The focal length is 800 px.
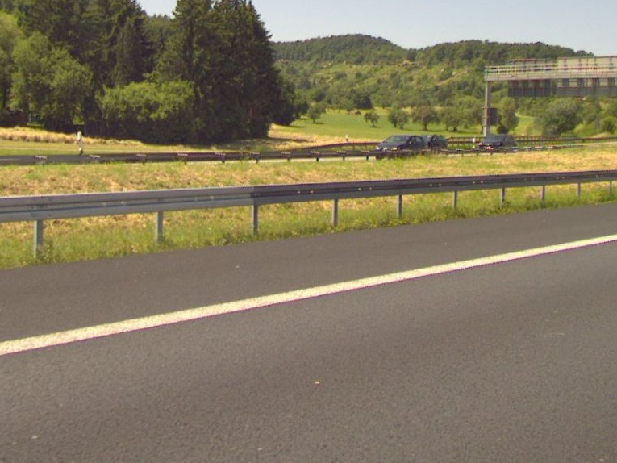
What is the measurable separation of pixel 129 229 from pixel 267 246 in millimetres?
3384

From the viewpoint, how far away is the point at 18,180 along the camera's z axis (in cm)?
1434

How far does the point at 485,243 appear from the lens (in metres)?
12.1

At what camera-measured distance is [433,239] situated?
12551 millimetres

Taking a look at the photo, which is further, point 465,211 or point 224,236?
point 465,211

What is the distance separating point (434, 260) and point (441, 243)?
5.14 ft

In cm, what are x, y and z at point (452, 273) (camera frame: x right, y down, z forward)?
(154, 43, 936)

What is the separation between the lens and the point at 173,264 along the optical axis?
9.42m

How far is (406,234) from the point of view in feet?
43.3

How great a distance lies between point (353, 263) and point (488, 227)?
510 centimetres

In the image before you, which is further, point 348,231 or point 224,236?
point 348,231

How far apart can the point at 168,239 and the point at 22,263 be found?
256 centimetres

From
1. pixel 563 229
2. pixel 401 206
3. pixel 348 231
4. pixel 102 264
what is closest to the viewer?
pixel 102 264

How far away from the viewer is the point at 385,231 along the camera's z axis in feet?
44.0

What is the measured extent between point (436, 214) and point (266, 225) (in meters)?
3.96

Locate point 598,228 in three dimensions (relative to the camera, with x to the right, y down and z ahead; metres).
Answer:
(4.82, -0.10, 14.71)

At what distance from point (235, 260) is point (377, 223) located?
5.19 meters

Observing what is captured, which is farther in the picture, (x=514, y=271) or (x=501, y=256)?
(x=501, y=256)

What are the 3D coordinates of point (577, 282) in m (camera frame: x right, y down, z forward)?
(2.72, 0.47, 8.99)

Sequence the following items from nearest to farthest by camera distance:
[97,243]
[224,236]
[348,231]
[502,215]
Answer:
1. [97,243]
2. [224,236]
3. [348,231]
4. [502,215]

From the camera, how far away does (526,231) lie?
13.9m

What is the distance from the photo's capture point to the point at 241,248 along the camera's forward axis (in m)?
10.9

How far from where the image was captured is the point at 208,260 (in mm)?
9886
